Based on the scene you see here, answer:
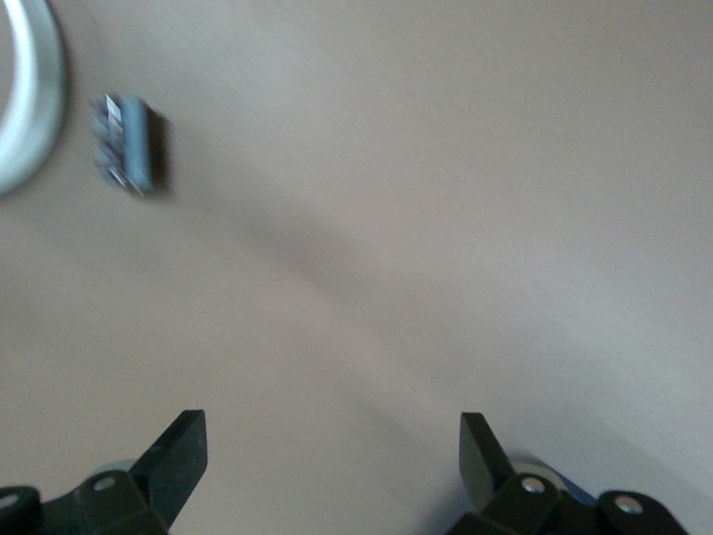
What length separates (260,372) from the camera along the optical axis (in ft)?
0.932

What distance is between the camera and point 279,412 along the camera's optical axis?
28.8 cm

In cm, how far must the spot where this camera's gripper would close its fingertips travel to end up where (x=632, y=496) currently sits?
9.9

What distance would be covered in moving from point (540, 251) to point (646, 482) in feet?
0.572

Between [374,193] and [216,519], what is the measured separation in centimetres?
25.3

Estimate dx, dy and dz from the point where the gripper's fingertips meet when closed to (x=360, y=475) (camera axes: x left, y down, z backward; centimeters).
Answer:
(-1.1, 7.6, -12.9)

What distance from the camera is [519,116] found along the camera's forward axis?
252 mm

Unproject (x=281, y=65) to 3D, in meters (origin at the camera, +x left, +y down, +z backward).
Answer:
(0.046, -0.122, -0.252)

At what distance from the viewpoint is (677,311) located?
26.6 cm

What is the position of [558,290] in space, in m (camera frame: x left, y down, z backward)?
(-0.124, 0.011, -0.267)

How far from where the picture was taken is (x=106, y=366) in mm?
288

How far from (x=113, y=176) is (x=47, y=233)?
0.072 meters

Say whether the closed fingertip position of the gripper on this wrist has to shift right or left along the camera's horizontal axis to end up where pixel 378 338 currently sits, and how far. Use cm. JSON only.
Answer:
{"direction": "right", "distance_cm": 2.2}

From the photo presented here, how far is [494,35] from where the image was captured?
245 millimetres

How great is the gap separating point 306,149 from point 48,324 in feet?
0.682

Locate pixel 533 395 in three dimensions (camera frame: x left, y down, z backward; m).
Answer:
(-0.112, 0.080, -0.279)

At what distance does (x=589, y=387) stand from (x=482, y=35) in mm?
226

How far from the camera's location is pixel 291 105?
25.6 cm

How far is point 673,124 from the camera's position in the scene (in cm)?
24.9

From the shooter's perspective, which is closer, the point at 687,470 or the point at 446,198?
the point at 446,198

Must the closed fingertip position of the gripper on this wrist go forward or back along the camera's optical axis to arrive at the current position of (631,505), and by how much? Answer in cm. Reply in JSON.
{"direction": "back", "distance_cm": 7.1}

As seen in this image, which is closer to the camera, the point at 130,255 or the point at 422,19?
the point at 422,19

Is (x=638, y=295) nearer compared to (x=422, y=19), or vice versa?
(x=422, y=19)

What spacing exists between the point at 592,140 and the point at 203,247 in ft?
0.802

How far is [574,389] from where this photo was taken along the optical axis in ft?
0.910
